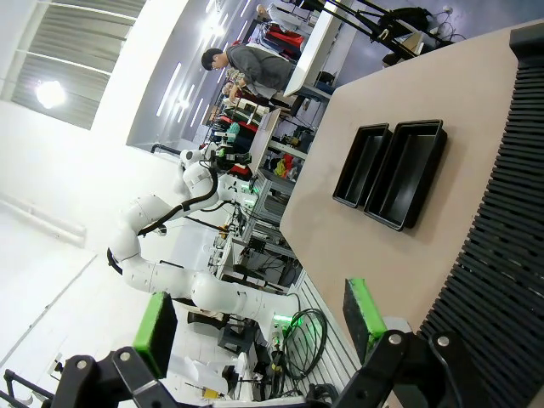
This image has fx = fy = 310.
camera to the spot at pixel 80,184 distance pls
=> roughly 13.1 ft
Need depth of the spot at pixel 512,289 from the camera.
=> roughly 0.8 ft
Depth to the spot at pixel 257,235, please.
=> roughly 9.3 ft
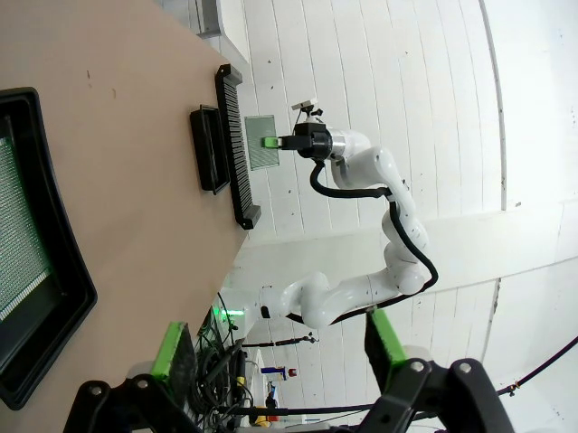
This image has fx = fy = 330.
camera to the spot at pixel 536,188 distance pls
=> roughly 6.6 ft
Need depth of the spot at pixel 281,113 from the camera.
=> roughly 6.7 ft
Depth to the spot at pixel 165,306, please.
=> roughly 1.4 ft
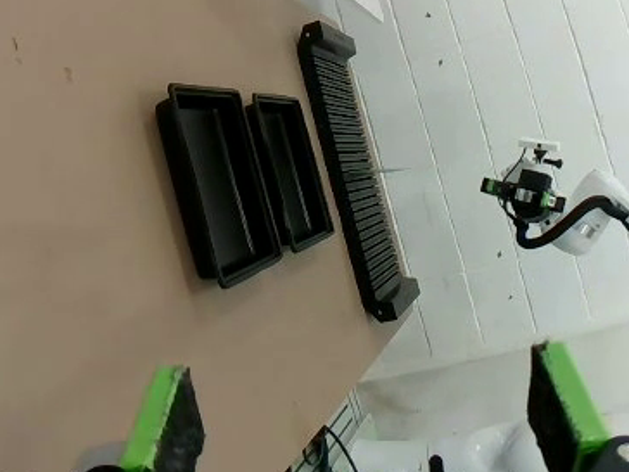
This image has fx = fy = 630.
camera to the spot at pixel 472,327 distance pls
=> roughly 6.9 ft
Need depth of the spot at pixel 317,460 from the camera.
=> roughly 3.2 ft
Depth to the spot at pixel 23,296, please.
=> roughly 1.2 ft
